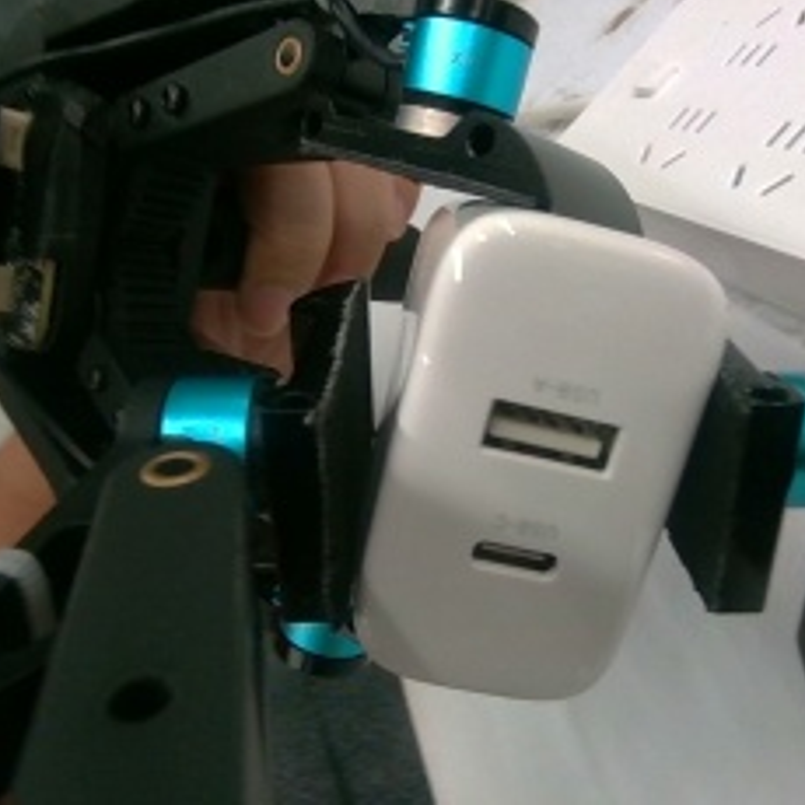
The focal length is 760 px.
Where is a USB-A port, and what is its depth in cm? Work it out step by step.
Location: (551, 435)
Endpoints: (487, 421), (610, 448)
Size in the image = √((610 - 487)² + (448 - 421)²) = 126 px
Real size ≈ 1.4 cm
Distance = focal length × real size / size in the image = 760 × 1.4 / 126 = 8.4 cm
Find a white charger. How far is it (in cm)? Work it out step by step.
Location: (561, 351)
Endpoints: (473, 690), (589, 224)
Size in the image = √((589 - 473)² + (690 - 224)²) = 480 px
Real size ≈ 5.6 cm
Distance = focal length × real size / size in the image = 760 × 5.6 / 480 = 8.9 cm
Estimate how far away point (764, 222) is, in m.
0.177
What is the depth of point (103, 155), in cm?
13.1
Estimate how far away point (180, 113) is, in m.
0.118
